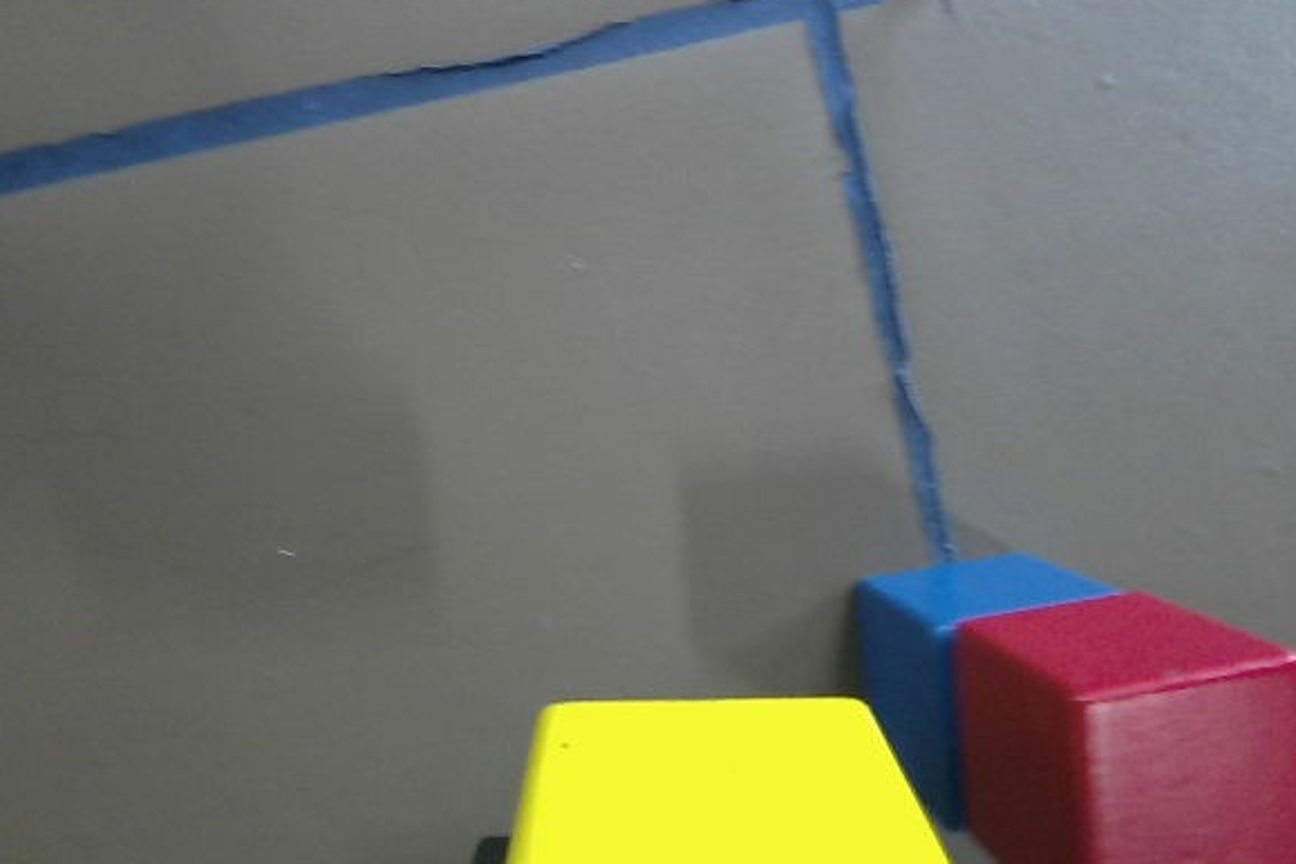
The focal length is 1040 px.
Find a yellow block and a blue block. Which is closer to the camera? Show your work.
Yellow block: pixel (632, 780), depth ≈ 13.7 cm
Blue block: pixel (912, 612), depth ≈ 25.1 cm
Compare the depths: 13.7 < 25.1
Answer: yellow block
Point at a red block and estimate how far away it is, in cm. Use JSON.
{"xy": [1135, 730], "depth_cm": 19.1}
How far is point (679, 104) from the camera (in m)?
0.275
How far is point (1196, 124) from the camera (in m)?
0.305
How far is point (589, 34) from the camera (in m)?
0.271
